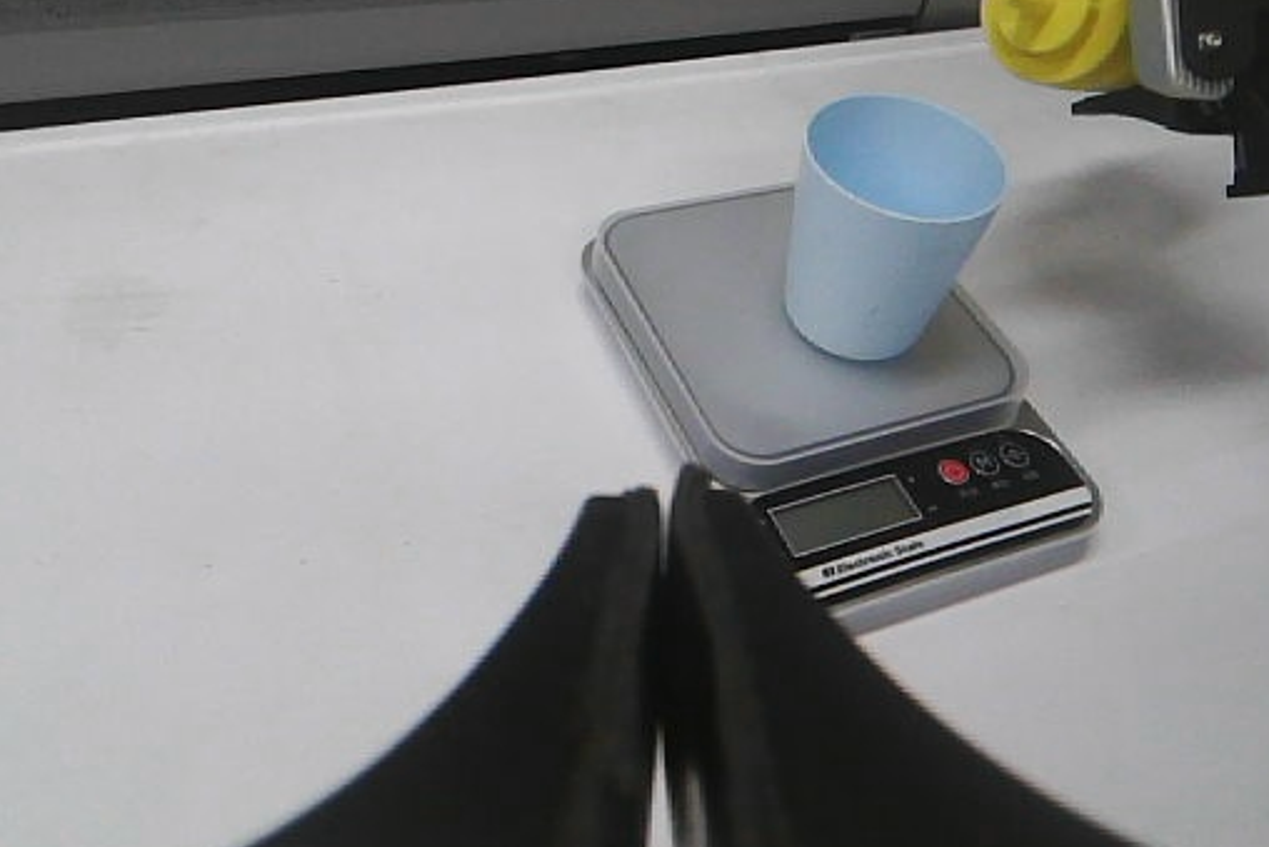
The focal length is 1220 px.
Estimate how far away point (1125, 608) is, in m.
0.46
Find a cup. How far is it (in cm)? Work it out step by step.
Position in the image: (900, 181)
Edge pixels: (861, 359), (919, 100)
Size in the image = √((919 − 861)² + (359 − 100)²) = 265 px
Physical size ≈ 10.1 cm
Distance = focal length × physical size ÷ size in the image = 1220 × 10.1 ÷ 265 = 46.5 cm
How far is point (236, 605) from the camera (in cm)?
40.7
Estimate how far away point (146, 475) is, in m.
0.44
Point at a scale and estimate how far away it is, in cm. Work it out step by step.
Position in the image: (913, 483)
Edge pixels: (673, 206), (1015, 581)
Size in the image = √((1015 − 673)² + (581 − 206)²) = 508 px
Physical size ≈ 20.7 cm
Distance = focal length × physical size ÷ size in the image = 1220 × 20.7 ÷ 508 = 49.7 cm
